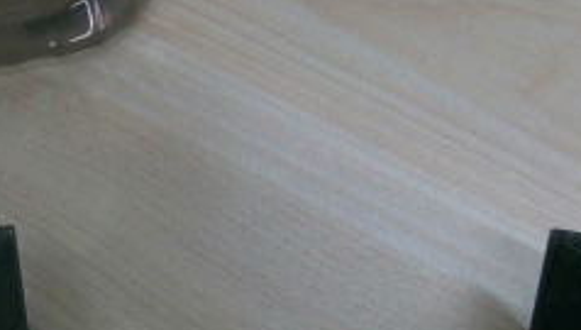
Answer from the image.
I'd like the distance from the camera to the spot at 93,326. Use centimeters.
9.3 cm

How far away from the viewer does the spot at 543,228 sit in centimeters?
11.5 cm

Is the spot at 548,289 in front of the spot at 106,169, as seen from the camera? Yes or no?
yes

